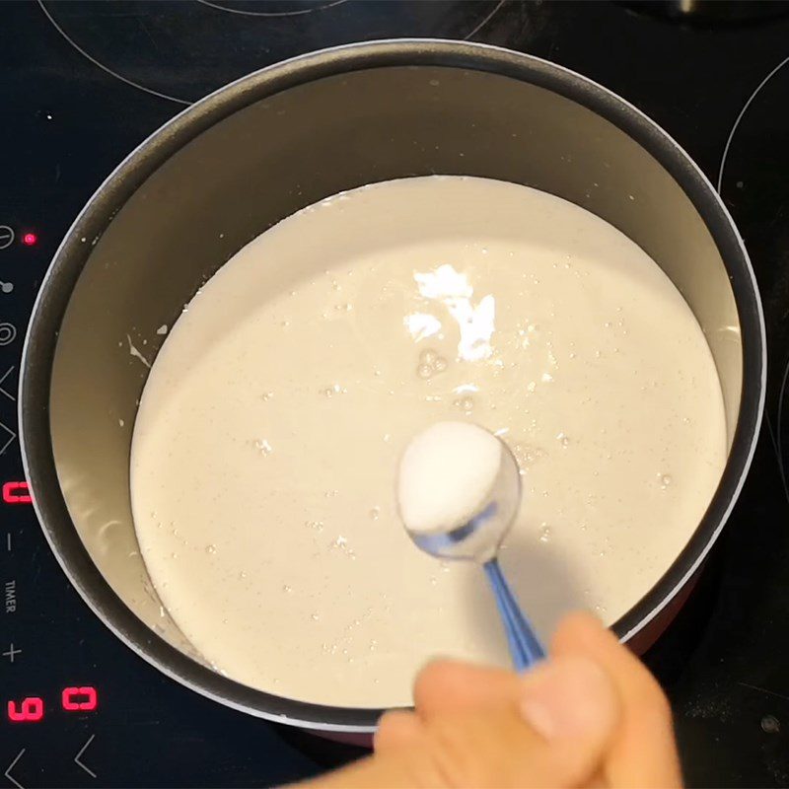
Before the grasp: does the white liquid in pot fit within a 110mm grip aperture?
Nope

Edge to edge, how wide is the white powder clump, in millimetres? Digits only.
22

Give the depth of the white liquid in pot relative to the camera. Measure in millimetres. Digits only.
485

Planning a pinch grasp on the pot rim: how wide is it, in millimetres? Digits only.
193

